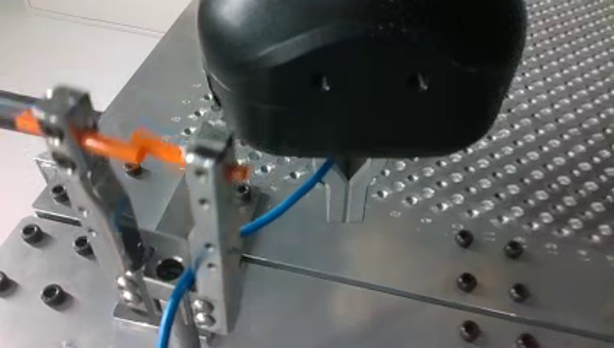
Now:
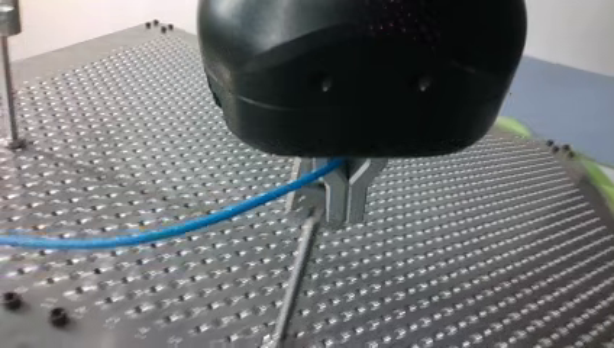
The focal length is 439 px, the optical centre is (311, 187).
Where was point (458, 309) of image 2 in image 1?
out of view
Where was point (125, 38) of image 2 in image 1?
out of view
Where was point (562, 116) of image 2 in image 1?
out of view
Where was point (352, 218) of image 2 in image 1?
moved
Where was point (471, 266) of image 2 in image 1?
out of view
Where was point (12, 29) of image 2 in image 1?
out of view
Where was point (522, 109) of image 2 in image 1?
out of view
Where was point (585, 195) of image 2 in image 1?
out of view
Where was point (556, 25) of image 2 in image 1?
out of view
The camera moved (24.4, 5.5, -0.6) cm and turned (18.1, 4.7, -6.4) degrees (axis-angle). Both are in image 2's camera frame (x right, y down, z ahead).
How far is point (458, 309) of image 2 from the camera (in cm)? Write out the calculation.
Match in image 1: out of view, so can't triangulate
Estimated depth ≈ 35.8 cm
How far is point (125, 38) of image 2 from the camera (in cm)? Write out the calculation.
Match in image 1: out of view, so can't triangulate
Estimated depth ≈ 72.2 cm
